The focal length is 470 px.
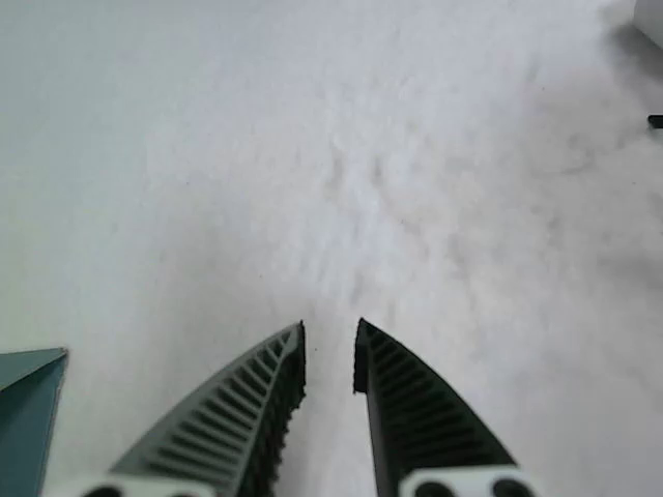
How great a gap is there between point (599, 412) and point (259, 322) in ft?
0.362

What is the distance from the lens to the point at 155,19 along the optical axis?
23.5 cm

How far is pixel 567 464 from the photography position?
0.135 metres

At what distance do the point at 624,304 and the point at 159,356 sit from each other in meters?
0.158

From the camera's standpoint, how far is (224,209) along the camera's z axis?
7.48 inches

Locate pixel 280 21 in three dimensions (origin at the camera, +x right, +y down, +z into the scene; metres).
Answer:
(-0.018, -0.098, 0.211)

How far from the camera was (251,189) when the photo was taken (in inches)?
7.46

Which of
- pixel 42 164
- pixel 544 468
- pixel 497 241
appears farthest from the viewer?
pixel 42 164

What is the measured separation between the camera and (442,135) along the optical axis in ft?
0.572

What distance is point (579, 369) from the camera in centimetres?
14.1

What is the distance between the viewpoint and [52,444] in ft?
0.587

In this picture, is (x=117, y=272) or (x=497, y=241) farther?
(x=117, y=272)

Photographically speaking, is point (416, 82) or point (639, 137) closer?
point (639, 137)

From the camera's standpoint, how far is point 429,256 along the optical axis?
162 mm

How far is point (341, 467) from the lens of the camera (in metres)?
0.149

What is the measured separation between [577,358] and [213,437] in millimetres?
111

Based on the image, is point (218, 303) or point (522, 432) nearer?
point (522, 432)

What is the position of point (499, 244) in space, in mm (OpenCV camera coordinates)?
(59, 1, 157)

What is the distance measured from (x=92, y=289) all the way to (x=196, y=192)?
0.059 meters

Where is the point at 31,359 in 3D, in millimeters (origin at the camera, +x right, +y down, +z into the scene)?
(-115, 46, 187)

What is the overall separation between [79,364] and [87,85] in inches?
5.32

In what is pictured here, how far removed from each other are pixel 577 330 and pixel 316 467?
3.60 inches

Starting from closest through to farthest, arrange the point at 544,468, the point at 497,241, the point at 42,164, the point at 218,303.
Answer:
the point at 544,468, the point at 497,241, the point at 218,303, the point at 42,164
